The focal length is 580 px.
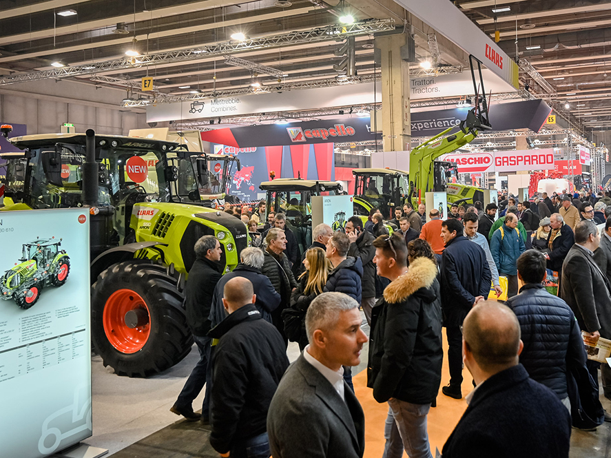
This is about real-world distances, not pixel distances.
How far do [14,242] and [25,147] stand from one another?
11.5ft

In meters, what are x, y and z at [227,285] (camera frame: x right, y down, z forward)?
(-0.40, 0.29, 2.95)

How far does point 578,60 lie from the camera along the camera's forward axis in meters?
19.8

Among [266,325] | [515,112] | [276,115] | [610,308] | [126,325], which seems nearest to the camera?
[266,325]

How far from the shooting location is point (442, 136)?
15.0 meters

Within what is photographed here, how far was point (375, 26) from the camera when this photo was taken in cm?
1227

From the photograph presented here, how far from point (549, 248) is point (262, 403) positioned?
256 inches

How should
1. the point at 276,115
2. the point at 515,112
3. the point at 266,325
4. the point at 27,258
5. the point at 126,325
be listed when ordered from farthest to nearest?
the point at 276,115
the point at 515,112
the point at 126,325
the point at 27,258
the point at 266,325

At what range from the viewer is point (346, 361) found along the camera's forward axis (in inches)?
82.5

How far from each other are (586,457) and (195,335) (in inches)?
121

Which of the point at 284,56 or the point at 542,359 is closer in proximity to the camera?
the point at 542,359

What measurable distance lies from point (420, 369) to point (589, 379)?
4.65 ft

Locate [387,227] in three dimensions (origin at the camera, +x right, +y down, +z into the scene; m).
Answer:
(1.26, -0.02, 8.87)

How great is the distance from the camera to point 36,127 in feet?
79.5

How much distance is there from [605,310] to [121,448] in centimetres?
386

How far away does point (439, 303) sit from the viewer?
11.5 ft

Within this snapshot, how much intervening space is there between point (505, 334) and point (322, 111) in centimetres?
2377

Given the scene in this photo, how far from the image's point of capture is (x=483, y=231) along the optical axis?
412 inches

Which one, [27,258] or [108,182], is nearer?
[27,258]

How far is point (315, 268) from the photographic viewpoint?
4296 mm

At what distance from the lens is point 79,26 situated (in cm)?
1472

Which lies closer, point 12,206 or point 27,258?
point 27,258

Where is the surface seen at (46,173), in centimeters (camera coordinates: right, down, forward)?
(-262, -56, 589)
